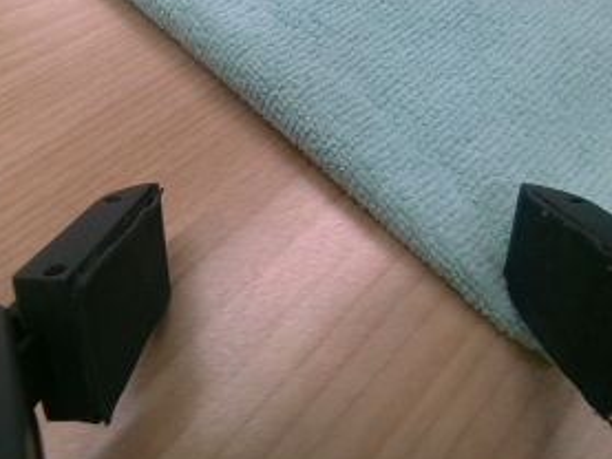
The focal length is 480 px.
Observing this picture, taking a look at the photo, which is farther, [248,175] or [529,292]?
[248,175]

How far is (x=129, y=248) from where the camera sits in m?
0.075

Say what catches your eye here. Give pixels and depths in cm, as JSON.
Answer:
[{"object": "cloth", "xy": [458, 80], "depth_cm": 11.2}]

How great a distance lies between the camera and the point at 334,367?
9.8cm

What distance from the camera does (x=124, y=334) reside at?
0.075 m

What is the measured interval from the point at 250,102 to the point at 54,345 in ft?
0.253

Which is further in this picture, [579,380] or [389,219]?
[389,219]

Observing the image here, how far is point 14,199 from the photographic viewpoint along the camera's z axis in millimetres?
110

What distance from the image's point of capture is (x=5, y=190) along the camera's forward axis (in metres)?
0.111

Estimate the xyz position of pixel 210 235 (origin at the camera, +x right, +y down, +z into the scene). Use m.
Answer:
(-0.021, 0.001, 0.108)

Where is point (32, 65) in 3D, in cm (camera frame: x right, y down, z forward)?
(-7.3, -4.4, 12.7)

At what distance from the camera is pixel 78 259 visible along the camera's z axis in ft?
0.215

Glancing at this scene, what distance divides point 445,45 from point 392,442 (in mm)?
92

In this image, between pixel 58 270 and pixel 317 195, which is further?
pixel 317 195

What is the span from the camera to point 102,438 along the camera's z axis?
9.1 cm

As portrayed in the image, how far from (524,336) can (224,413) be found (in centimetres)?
6.3

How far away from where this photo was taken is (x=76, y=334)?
6.4 centimetres

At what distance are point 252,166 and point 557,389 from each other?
0.269 feet
